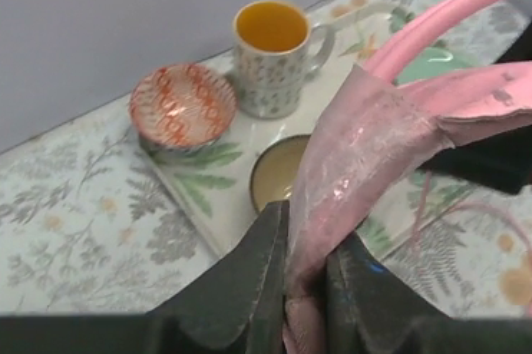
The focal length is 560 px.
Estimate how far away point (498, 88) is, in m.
0.115
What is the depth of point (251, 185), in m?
0.583
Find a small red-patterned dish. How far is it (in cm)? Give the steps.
Pixel: (184, 105)
Edges: (129, 108), (235, 108)
Apparent size = 235 - 129 = 106 px
Physical size: about 11.9 cm
Depth = focal length * physical size / apparent size = 560 * 11.9 / 106 = 62.9 cm
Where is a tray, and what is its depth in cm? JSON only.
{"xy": [205, 181], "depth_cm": 65.1}
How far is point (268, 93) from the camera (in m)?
0.663
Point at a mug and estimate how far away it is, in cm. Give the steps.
Pixel: (273, 62)
Edges: (284, 2), (284, 115)
Apparent size = 115 - 2 = 113 px
Physical size: about 13.6 cm
Depth = focal length * physical size / apparent size = 560 * 13.6 / 113 = 67.4 cm
